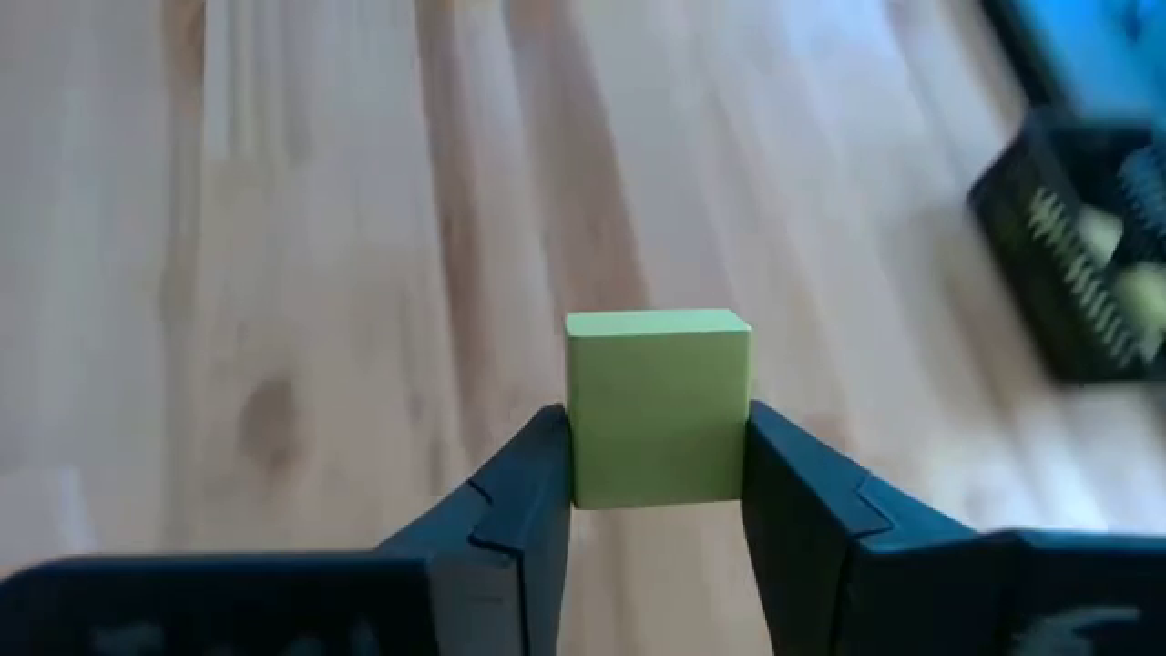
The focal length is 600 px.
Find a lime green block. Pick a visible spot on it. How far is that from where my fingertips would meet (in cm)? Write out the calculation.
Where the fingertips would meet: pixel (654, 430), depth ≈ 10.9 cm
Lime green block: pixel (658, 361), depth ≈ 9.5 cm
Forward = object depth - fingertip depth = 9.5 - 10.9 = -1.4 cm
Right of the fingertips ≈ -0.1 cm
Down from the fingertips ≈ -1.3 cm
Straight-line distance = √(forward² + right² + down²) = √((-1.4)² + (-0.1)² + (-1.3)²) = 1.9 cm
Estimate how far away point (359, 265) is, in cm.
23.3
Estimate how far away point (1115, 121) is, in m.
0.341
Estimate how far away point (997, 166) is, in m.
0.333
